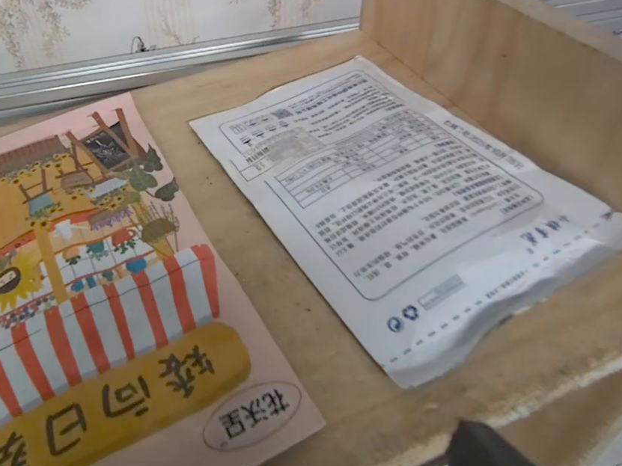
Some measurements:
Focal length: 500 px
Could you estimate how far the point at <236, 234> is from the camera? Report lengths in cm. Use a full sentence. Relative to the camera, the point at <236, 234> sits at a depth of 19.3 centimetres.
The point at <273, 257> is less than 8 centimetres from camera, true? nope
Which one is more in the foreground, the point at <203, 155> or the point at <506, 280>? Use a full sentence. Between the point at <203, 155> and the point at <506, 280>, the one more in the foreground is the point at <506, 280>.
